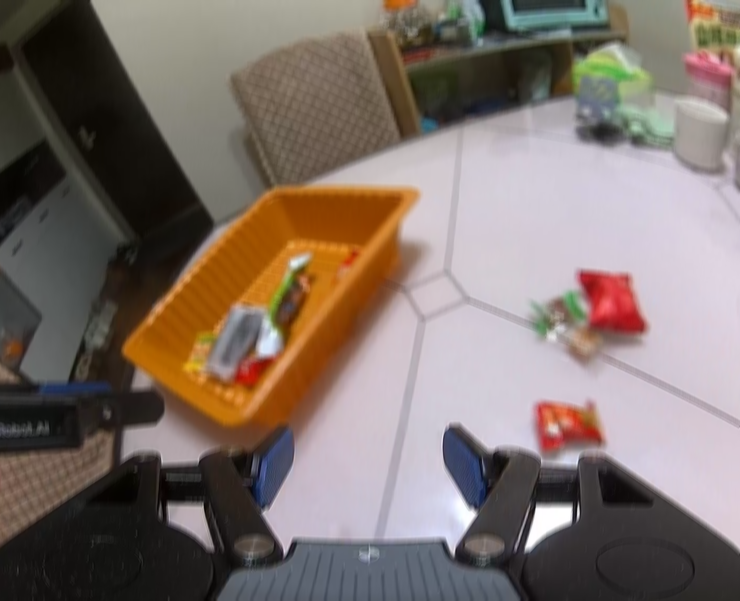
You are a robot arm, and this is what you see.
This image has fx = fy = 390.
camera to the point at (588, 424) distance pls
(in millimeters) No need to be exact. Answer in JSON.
{"value_mm": 212}

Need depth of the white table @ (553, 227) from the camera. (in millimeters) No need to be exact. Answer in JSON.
{"value_mm": 378}

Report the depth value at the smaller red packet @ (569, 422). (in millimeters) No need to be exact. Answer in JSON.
{"value_mm": 216}

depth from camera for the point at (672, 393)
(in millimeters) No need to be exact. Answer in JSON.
{"value_mm": 218}

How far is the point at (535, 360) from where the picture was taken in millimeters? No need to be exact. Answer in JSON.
{"value_mm": 279}

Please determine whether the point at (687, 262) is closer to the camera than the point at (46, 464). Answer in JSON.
{"value": true}

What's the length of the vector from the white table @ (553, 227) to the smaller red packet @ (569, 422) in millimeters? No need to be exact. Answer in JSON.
{"value_mm": 233}

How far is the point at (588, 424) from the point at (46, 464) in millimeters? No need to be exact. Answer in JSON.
{"value_mm": 996}

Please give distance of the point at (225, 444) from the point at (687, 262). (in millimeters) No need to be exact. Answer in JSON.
{"value_mm": 467}

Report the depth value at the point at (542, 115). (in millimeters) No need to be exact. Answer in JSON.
{"value_mm": 594}

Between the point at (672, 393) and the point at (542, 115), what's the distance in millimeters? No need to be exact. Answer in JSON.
{"value_mm": 551}

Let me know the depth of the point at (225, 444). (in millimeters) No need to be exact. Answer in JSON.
{"value_mm": 308}

